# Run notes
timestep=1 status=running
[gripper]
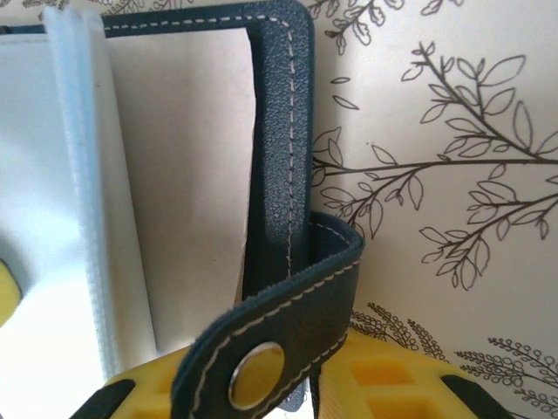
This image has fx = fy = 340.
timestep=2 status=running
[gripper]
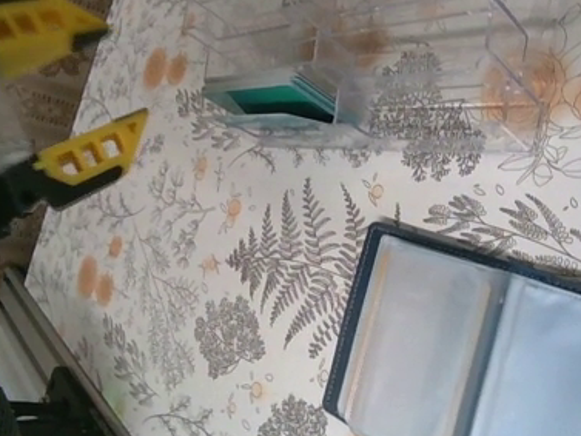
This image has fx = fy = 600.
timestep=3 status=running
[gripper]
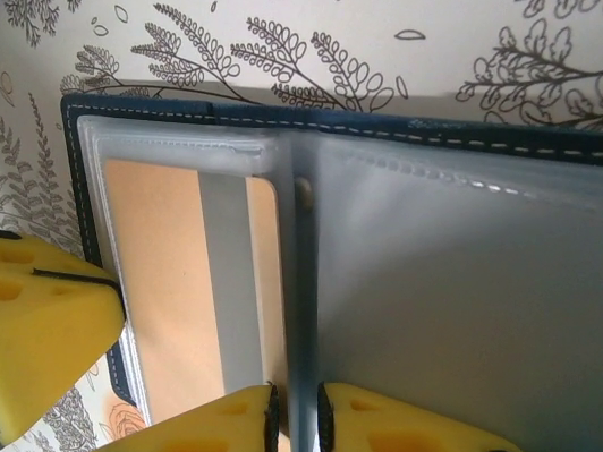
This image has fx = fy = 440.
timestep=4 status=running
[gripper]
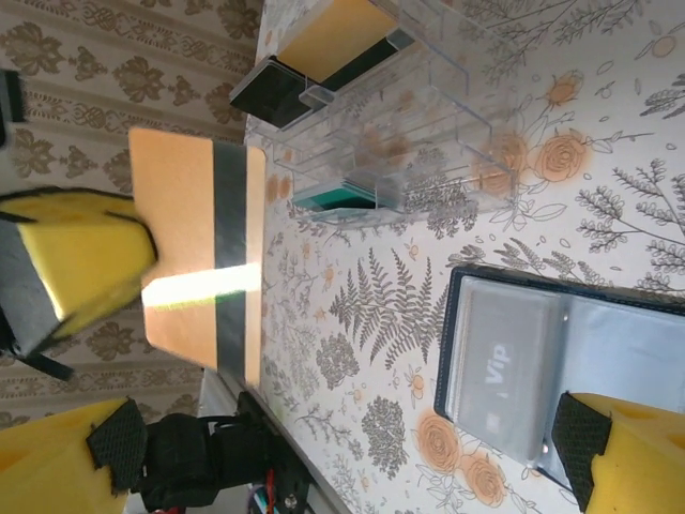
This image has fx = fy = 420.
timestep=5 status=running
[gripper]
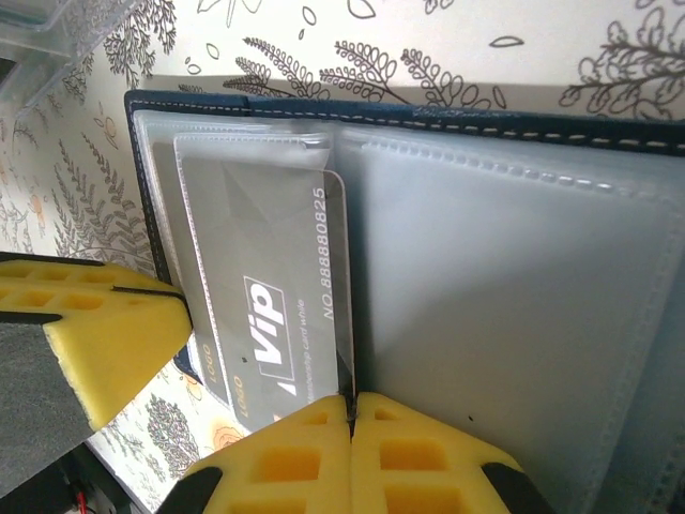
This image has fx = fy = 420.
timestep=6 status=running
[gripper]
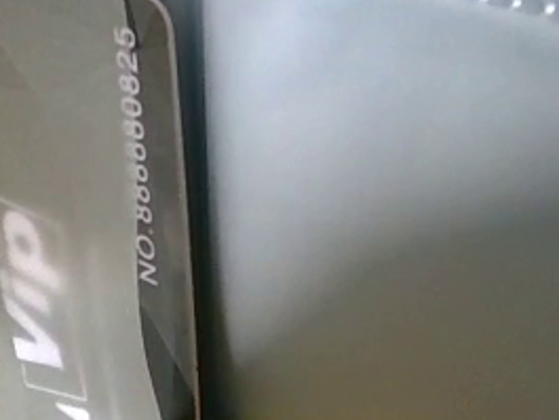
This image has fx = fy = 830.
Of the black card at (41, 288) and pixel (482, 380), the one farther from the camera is the black card at (41, 288).
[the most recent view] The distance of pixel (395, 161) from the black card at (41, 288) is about 2.1 inches.
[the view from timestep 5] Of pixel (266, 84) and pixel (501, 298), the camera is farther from pixel (266, 84).
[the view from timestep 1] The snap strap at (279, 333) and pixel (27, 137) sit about 2.7 inches from each other.
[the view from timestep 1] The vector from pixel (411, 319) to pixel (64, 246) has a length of 3.3 inches.
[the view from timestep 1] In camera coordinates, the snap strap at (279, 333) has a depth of 2.1 inches.
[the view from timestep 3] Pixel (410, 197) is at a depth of 2.8 inches.
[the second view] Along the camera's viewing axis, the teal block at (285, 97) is 12.8 inches out.
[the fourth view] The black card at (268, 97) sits 12.7 inches from the camera.
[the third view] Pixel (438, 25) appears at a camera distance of 2.7 inches.
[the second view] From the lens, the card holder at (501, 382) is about 9.8 inches away.
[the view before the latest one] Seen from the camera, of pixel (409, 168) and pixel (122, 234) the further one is pixel (122, 234).
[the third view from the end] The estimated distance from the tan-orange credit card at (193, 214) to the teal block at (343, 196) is 8.0 inches.
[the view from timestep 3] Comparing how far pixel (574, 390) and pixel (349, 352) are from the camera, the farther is pixel (349, 352).
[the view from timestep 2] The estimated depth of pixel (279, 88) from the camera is 12.5 inches.
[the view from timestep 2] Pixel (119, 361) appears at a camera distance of 19.6 inches.
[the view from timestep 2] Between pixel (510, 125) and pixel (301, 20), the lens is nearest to pixel (510, 125).
